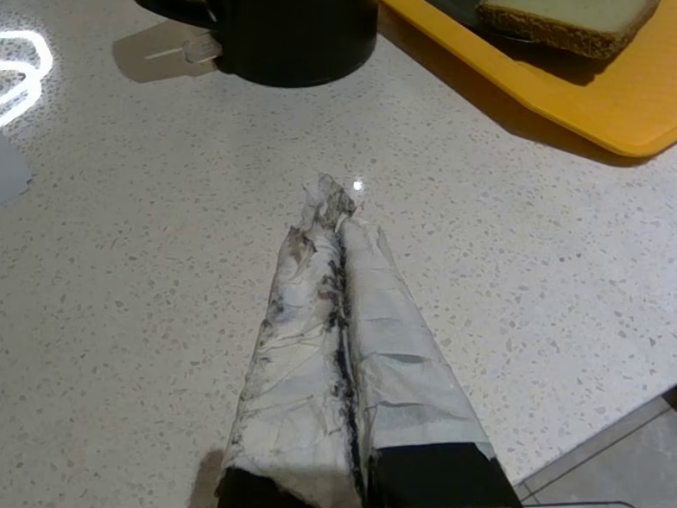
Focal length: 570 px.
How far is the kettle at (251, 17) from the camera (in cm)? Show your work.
Real span ≈ 16.3 cm
Endpoints: (165, 17), (376, 17)
Apparent span = 376 - 165 = 211 px
Depth = focal length × real span / apparent span = 570 × 16.3 / 211 = 44.0 cm
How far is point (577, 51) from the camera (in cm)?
42.0
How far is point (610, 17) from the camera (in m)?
0.418
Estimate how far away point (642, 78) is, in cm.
43.3
